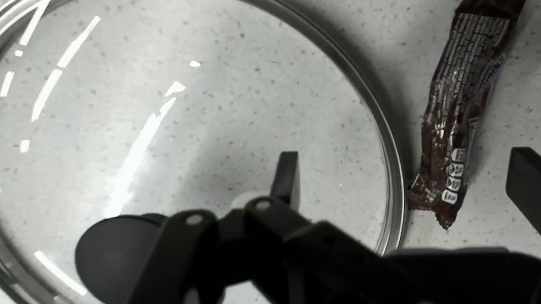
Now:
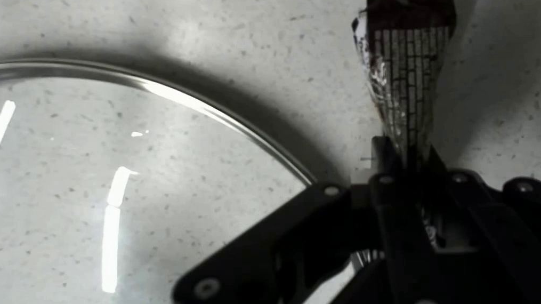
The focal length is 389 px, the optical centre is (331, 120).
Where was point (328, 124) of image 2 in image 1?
[405, 81]
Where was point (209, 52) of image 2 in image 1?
[334, 2]
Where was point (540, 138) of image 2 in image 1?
out of view
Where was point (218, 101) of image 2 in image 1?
[326, 43]
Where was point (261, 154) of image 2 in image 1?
[346, 94]
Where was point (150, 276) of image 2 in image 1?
[214, 180]
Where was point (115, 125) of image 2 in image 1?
[234, 43]
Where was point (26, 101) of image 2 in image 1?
[165, 4]
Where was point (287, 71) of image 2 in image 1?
[388, 32]
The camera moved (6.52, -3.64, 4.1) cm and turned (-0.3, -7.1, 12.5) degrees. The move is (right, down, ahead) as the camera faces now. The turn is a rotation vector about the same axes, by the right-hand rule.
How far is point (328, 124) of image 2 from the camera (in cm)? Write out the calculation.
In image 1: (405, 81)
Lens distortion: small
With the camera's turn undone = (405, 81) rotated by (0.3, 7.1, -12.5) degrees = (445, 57)
Parallax in x = 445 - 328 = 117 px
Pixels from centre = 445 - 331 = 114 px
Depth = (focal length × move right - pixels from centre × move ahead) / parallax = (389 × 6.52 - 114 × 4.1) / 117 = (2536.28 - 467.4) / 117 = 2068.88 / 117 = 17.7 cm
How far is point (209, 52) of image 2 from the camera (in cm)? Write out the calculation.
In image 1: (334, 2)
Lens distortion: small
With the camera's turn undone = (334, 2) rotated by (0.3, 7.1, -12.5) degrees = (356, -4)
Parallax in x = 356 - 209 = 147 px
Pixels from centre = 356 - 331 = 25 px
Depth = (focal length × move right - pixels from centre × move ahead) / parallax = (389 × 6.52 - 25 × 4.1) / 147 = (2536.28 - 102.5) / 147 = 2433.78 / 147 = 16.6 cm
